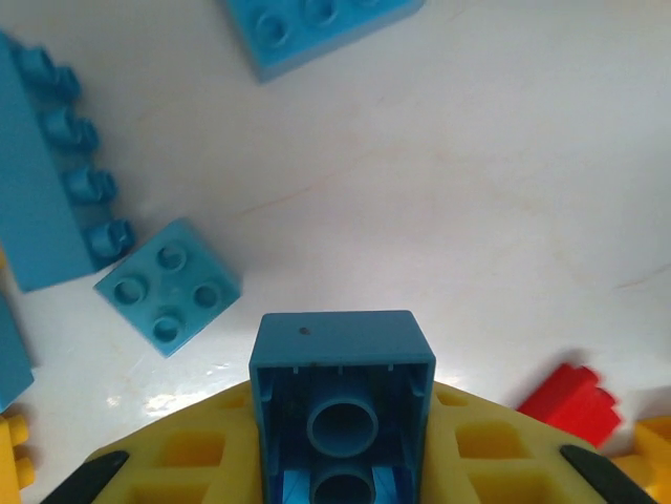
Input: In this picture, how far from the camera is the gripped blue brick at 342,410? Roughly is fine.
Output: approx. 3 inches
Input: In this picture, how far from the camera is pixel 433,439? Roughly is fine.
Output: approx. 3 inches
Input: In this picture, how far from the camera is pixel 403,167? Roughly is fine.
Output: approx. 6 inches
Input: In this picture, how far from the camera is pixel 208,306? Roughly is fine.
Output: approx. 5 inches
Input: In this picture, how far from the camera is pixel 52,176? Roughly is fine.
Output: approx. 4 inches
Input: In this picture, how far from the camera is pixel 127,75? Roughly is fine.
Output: approx. 5 inches
